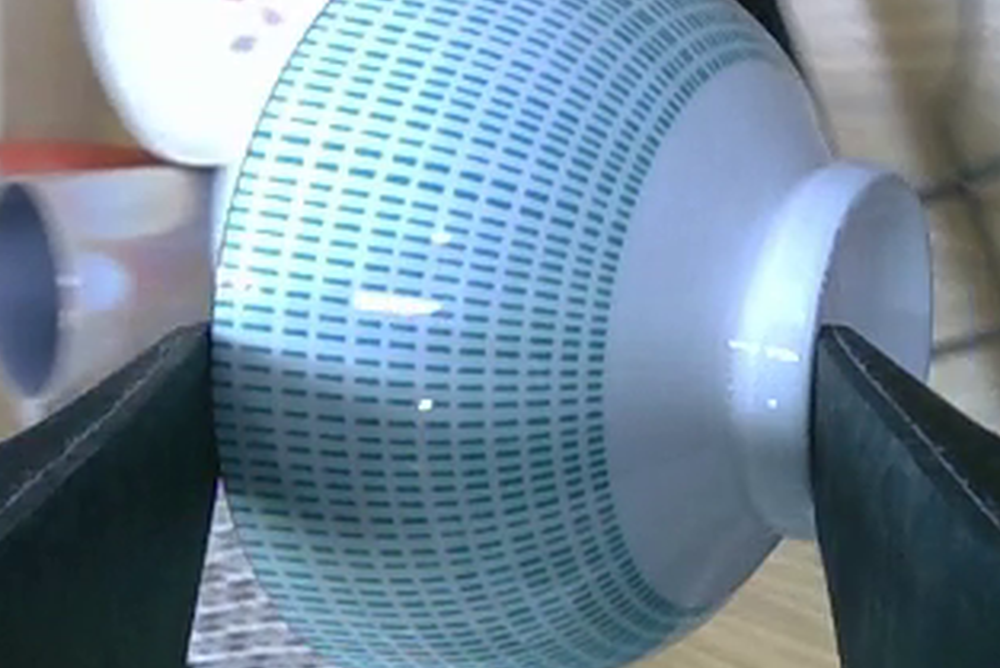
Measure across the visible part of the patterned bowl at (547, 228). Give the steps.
Real size: about 9.4 cm
Opposite edges: (313, 644), (743, 9)
Size in the image = sqrt((743 - 313)^2 + (644 - 9)^2) = 767 px
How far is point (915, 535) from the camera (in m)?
0.097
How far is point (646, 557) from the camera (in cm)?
14.1
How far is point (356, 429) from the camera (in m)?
0.131
